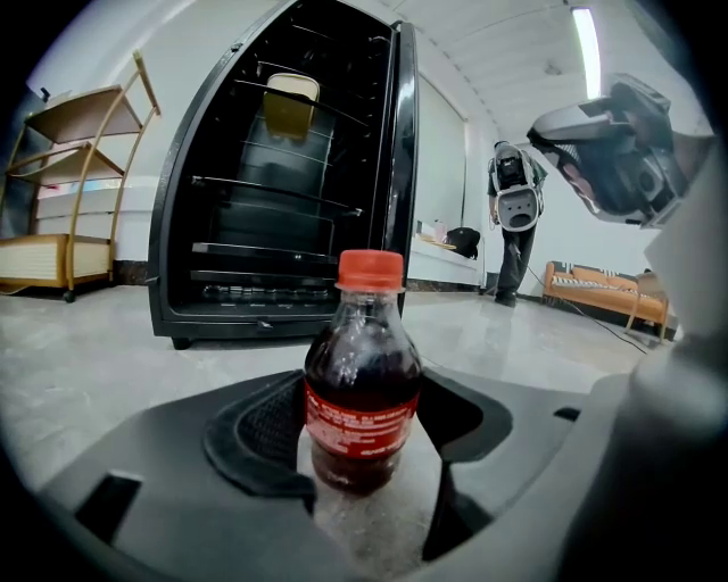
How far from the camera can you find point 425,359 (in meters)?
0.270

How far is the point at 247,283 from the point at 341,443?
36.2cm

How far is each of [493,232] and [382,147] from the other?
2.694 m

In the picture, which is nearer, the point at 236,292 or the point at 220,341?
the point at 220,341

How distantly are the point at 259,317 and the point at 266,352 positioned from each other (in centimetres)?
5.4

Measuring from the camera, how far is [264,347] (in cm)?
24.2

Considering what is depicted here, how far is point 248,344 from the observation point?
0.781ft

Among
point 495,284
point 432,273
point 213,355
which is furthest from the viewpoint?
point 495,284

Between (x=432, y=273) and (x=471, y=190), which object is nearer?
(x=432, y=273)

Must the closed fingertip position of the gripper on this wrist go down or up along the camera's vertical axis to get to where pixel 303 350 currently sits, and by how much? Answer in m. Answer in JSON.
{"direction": "down", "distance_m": 0.046}

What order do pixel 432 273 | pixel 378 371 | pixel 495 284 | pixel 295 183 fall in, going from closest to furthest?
pixel 378 371
pixel 295 183
pixel 432 273
pixel 495 284

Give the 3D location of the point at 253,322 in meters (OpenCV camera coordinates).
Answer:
(-0.168, 0.052, 0.233)

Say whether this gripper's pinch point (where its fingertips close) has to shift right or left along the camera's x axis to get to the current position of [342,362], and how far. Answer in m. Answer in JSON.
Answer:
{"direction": "left", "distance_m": 0.020}

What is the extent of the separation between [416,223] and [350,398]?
1621 mm

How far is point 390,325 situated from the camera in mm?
103

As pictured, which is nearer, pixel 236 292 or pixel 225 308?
pixel 225 308

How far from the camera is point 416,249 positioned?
119.9 cm

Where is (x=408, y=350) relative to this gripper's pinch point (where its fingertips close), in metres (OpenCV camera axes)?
(0.021, -0.014, -0.008)

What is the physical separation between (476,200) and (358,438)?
2.656 meters

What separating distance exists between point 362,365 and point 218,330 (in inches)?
9.73

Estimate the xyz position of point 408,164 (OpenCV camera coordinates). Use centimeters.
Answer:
(8.4, -22.7, 26.7)

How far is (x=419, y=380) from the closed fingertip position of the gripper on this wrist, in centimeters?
3.1

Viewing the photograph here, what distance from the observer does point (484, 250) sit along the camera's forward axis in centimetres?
198.6

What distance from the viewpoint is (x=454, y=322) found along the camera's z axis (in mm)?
542

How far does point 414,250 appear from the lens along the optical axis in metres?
1.189

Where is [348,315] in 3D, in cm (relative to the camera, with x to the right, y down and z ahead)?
(-0.9, 1.7, 10.3)

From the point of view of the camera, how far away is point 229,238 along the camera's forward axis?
337mm
